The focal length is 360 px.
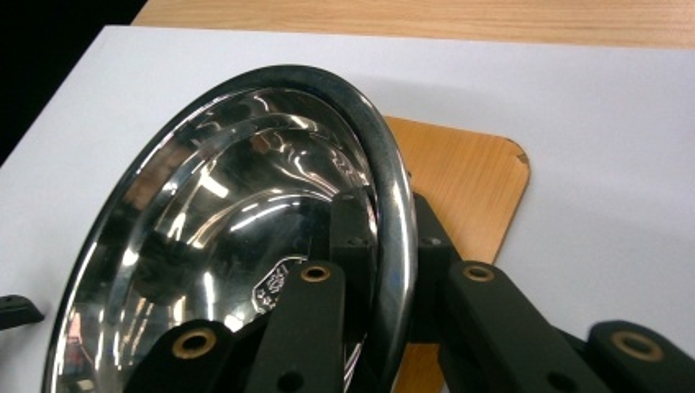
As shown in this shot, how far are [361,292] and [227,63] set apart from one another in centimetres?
21.6

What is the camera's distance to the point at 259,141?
0.503ft

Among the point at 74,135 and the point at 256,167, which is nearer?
the point at 256,167

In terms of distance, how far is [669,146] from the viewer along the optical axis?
0.342ft

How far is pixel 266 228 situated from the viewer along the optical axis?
0.15m

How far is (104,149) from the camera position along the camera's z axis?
0.901 feet

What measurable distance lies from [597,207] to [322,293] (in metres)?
0.09

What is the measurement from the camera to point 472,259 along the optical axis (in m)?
0.11

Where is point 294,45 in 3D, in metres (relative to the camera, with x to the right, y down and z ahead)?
(-0.032, -0.091, 0.213)

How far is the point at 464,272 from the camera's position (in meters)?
0.07

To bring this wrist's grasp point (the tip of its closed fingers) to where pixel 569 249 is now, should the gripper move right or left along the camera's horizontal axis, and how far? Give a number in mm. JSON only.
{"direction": "right", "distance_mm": 57}

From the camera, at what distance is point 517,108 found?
0.429ft

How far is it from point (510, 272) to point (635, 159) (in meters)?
0.05

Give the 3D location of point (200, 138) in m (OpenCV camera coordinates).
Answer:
(-0.067, -0.027, 0.164)

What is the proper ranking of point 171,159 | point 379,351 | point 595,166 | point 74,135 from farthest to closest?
1. point 74,135
2. point 171,159
3. point 595,166
4. point 379,351

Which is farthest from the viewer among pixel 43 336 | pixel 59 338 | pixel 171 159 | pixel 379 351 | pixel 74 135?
pixel 74 135

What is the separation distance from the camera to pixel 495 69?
14.2cm

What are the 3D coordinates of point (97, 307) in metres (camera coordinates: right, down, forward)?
(-0.105, 0.047, 0.149)

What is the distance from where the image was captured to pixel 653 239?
3.82 inches

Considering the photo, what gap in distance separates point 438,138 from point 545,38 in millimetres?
79

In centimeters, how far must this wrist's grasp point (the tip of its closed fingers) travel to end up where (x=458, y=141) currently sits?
4.6

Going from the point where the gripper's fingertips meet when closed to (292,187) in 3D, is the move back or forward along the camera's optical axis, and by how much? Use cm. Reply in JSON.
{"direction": "forward", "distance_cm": 3.5}

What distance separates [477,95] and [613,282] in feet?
0.26

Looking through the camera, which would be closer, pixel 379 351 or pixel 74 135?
pixel 379 351

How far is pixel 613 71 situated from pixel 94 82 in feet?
1.35

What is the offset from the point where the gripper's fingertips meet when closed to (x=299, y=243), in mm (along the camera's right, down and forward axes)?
(-27, 11, 21)

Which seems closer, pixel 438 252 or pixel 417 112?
pixel 438 252
